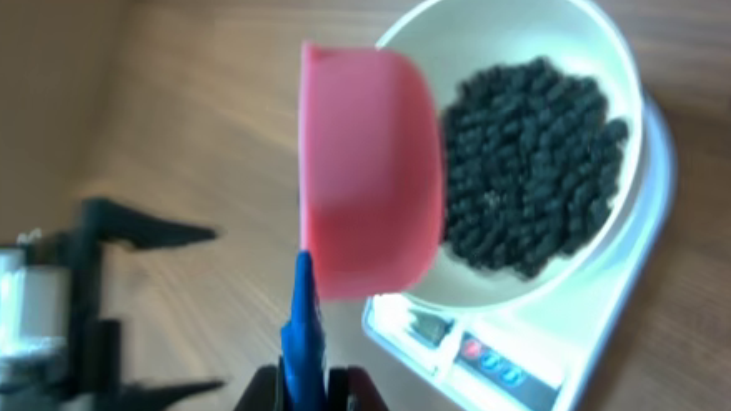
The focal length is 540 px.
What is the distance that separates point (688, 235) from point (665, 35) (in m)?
0.111

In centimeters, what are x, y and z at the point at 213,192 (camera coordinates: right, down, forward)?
(-17.4, -1.5, 60.6)

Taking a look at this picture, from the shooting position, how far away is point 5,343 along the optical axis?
24.5cm

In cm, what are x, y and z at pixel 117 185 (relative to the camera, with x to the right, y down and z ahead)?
(-38.0, -3.1, 79.4)

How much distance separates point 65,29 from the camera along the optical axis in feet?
2.643

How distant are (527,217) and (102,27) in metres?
0.807

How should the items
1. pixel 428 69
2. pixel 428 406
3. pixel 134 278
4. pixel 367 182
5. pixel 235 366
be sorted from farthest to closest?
pixel 134 278 → pixel 235 366 → pixel 428 406 → pixel 428 69 → pixel 367 182

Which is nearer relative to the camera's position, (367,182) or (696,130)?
(367,182)

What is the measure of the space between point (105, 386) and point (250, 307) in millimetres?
213

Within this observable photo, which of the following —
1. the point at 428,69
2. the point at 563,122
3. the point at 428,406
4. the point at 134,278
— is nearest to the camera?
the point at 563,122

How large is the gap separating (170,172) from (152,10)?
0.278 m

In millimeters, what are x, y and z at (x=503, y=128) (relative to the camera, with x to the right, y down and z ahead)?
(76, -43, 307)

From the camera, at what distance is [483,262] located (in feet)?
1.012

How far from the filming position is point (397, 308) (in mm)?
389

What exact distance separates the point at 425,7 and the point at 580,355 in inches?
8.14

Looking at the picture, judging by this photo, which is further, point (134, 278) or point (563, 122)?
point (134, 278)

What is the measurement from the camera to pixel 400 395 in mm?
403

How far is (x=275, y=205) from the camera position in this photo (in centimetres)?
52.6

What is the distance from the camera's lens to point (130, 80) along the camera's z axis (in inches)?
31.92

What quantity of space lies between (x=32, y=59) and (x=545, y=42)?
2.623 ft

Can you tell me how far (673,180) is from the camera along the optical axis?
0.981ft

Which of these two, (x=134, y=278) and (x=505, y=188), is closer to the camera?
(x=505, y=188)

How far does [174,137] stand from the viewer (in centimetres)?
68.9
